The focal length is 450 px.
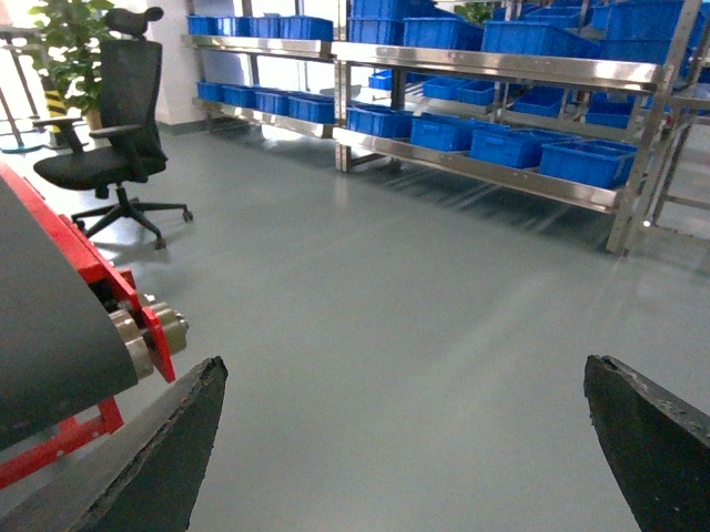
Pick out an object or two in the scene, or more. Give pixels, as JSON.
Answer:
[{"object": "black office chair", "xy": [110, 155]}]

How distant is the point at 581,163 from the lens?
2.145 meters

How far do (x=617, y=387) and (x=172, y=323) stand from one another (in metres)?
0.501

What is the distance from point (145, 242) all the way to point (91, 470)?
2.523 m

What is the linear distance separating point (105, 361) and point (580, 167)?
2.238 metres

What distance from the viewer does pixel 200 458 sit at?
0.288ft

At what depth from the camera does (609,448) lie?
0.301ft

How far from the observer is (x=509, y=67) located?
2166mm

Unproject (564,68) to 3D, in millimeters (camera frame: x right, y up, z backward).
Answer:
(919, 947, -2014)

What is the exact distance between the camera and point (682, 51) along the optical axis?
71.83 inches

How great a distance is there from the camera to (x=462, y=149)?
274.2 cm

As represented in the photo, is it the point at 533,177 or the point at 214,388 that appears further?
the point at 533,177

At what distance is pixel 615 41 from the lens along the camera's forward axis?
7.393 feet

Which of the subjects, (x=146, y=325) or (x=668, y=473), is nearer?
(x=668, y=473)

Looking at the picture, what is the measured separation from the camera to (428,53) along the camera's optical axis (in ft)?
8.045

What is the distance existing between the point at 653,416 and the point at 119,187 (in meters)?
2.667

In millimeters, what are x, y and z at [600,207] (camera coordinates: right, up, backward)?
(1153, 329, -2142)

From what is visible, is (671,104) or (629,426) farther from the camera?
(671,104)
